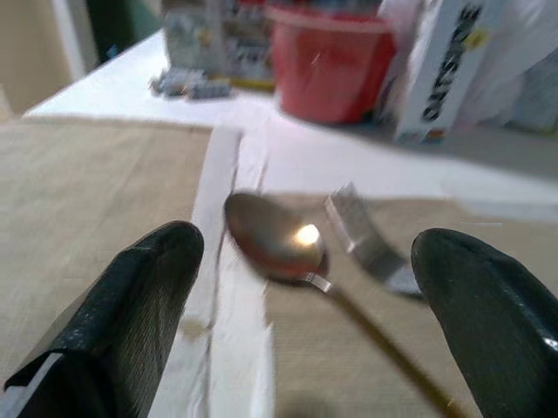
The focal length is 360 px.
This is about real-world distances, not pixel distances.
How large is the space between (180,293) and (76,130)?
0.790 feet

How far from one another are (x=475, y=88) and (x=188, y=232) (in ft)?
0.869

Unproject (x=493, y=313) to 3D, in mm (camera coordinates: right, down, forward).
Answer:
(42, 21, 69)

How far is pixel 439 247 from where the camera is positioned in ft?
0.292

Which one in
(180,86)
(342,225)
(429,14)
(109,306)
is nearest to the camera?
(109,306)

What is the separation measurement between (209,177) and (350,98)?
0.142 meters

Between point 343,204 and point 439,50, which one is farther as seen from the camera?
point 439,50

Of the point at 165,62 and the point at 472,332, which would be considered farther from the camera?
the point at 165,62

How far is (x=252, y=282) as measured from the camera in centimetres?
15.7

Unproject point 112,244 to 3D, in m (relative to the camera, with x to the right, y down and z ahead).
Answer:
(-0.084, 0.018, 0.171)

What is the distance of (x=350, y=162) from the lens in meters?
0.256

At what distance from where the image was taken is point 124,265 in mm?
70

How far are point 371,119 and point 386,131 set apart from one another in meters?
0.018

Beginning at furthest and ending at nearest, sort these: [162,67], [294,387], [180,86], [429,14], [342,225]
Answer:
[162,67], [180,86], [429,14], [342,225], [294,387]

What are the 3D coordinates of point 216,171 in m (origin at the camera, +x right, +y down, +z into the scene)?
(-0.045, -0.024, 0.233)

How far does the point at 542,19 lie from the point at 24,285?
339 mm

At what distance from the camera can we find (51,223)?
0.594ft

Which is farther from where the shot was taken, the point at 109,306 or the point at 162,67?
the point at 162,67

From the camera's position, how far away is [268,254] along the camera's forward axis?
165 mm

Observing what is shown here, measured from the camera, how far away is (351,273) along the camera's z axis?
6.45 inches

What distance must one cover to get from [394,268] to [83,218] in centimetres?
16.5

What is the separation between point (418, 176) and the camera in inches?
9.60

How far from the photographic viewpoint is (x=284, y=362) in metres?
0.127
